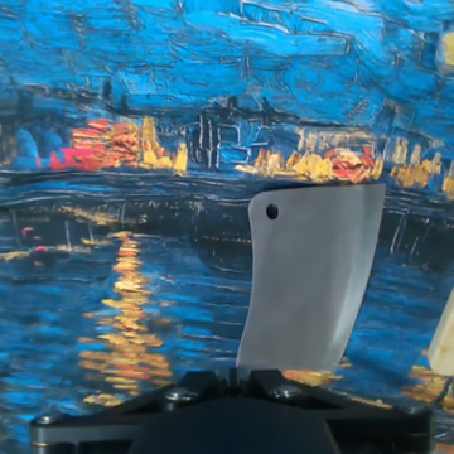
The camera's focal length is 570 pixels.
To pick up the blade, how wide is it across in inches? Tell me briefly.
Maybe 3 inches.

